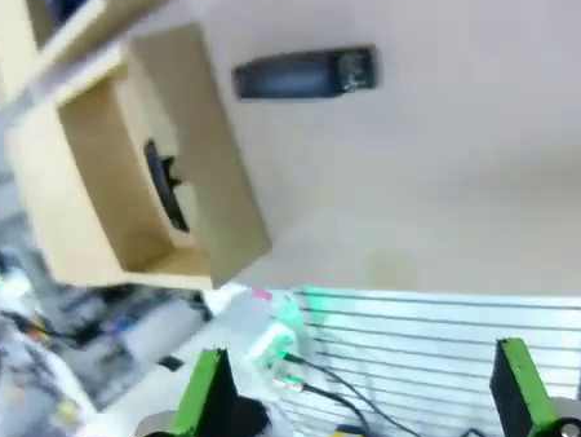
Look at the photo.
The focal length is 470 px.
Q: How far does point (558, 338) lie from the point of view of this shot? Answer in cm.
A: Approx. 47.2 cm
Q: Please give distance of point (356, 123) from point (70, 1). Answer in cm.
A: Approx. 34.4 cm
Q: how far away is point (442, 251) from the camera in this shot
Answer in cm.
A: Approx. 36.7 cm
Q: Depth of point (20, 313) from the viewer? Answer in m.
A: Approx. 1.830 m
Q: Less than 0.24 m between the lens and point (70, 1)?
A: No
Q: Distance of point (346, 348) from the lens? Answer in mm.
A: Approx. 702 mm
